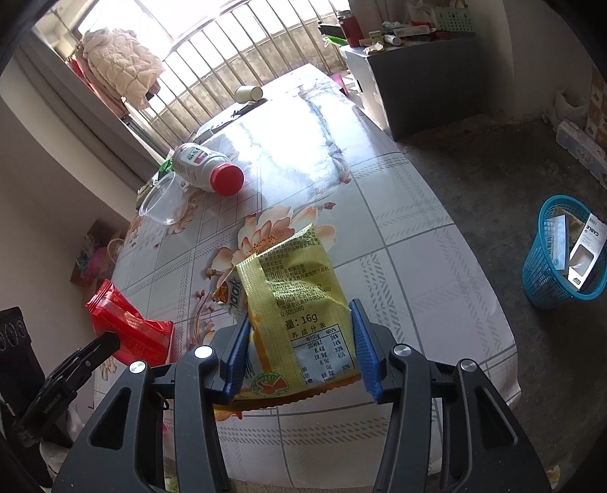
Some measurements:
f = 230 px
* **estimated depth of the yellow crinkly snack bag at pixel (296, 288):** 10.9cm
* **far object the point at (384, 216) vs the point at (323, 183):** The point at (323, 183)
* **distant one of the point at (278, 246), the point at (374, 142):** The point at (374, 142)
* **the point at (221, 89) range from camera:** 171.3cm
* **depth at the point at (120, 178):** 103.5cm
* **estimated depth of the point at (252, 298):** 10.5cm
